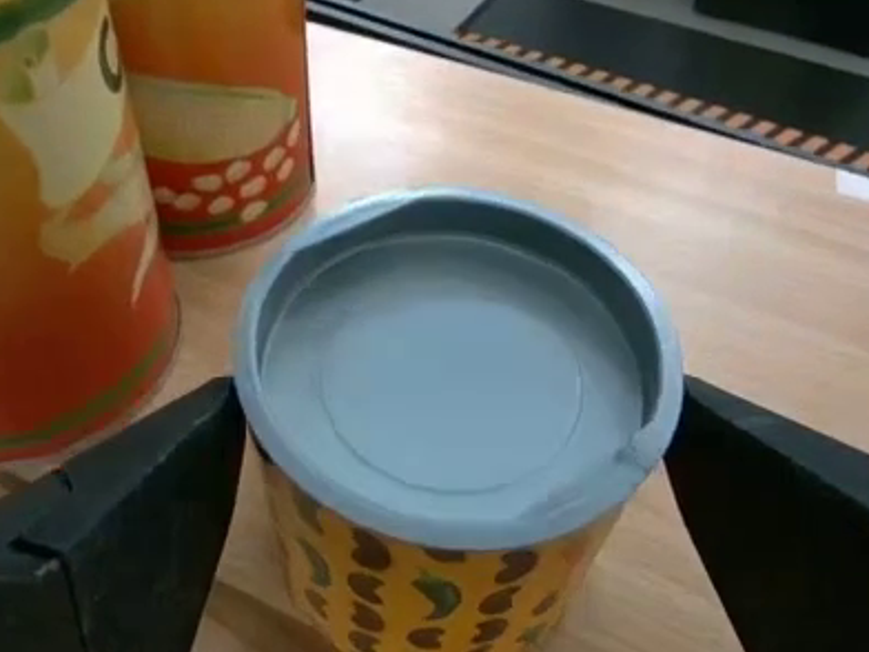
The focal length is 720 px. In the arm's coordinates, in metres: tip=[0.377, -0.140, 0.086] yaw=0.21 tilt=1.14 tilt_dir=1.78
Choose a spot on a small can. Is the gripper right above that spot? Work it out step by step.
Small can: pixel (451, 378)
Where the gripper would land: (466, 422)
Error right in the image ≈ -0.002 m
Error up in the image ≈ 0.002 m
Image right, in the arm's axes = (cos(yaw), sin(yaw)) = (cos(0.21), sin(0.21)) = (0.978, 0.208)
Image up, in the arm's axes = (-sin(yaw), cos(yaw)) = (-0.208, 0.978)
Move = error right * image right + error up * image up = -0.002 * (0.978, 0.208) + 0.002 * (-0.208, 0.978) = (-0.002, 0.002) m
Goal = tip + move = (0.377, -0.140) + (-0.002, 0.002) = (0.375, -0.138) m
Length of the move = sqrt((-0.002)^2 + 0.002^2) = 0.003 m
Lined up (within 0.02 m)? 0.003 < 0.02, so yes
